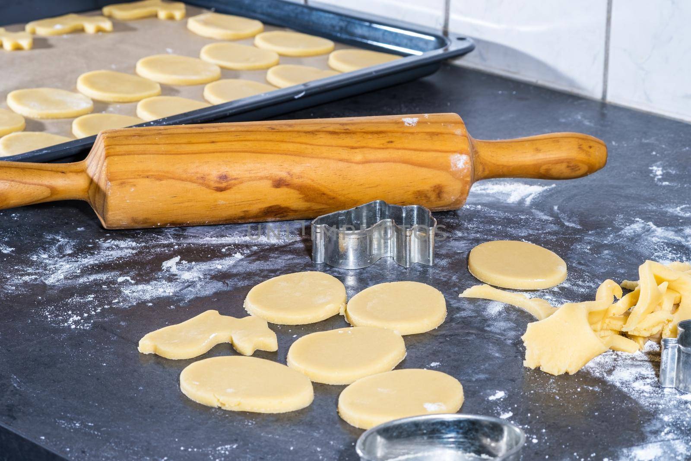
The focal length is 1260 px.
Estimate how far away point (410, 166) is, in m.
0.79
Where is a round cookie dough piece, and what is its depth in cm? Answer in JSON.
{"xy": [246, 384], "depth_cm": 62.9}
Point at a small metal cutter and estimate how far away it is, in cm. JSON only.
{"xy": [374, 235], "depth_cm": 75.2}
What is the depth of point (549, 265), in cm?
73.5
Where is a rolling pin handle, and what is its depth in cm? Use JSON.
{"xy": [538, 156], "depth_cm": 81.1}
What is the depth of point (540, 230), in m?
0.80
